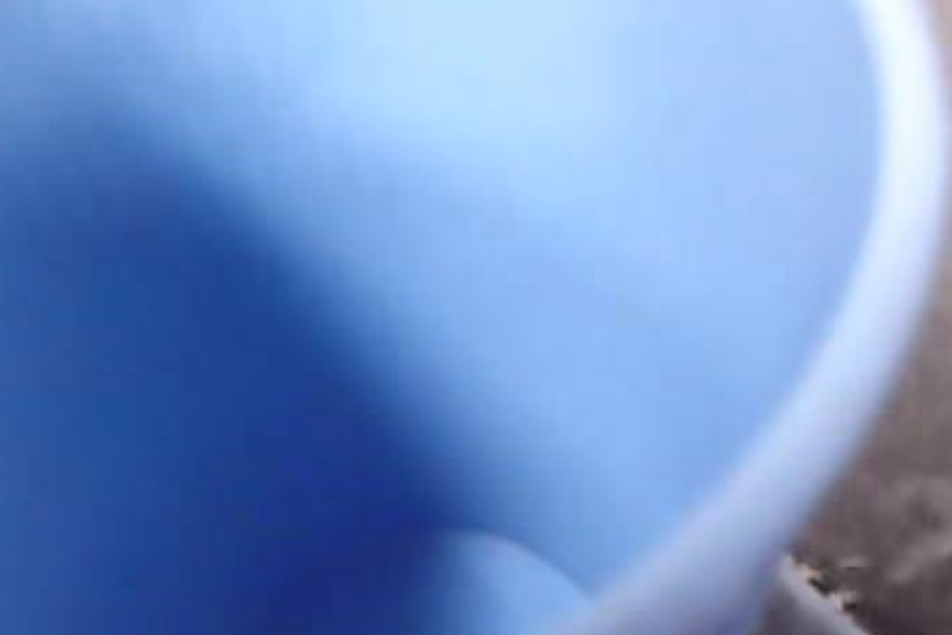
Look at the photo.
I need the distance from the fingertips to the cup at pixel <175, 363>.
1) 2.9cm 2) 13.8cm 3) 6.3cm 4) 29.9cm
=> 1
